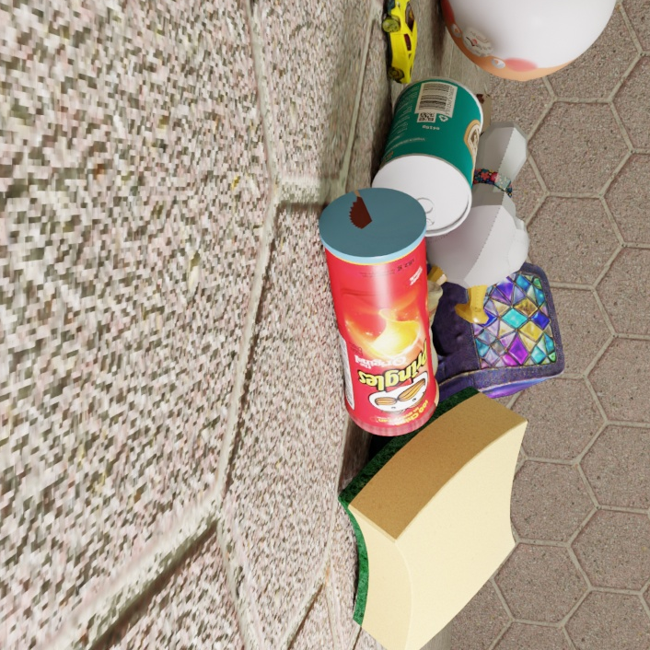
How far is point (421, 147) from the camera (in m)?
0.833
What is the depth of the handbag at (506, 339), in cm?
124.1
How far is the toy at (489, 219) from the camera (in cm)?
108.4
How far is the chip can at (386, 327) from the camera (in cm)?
70.3
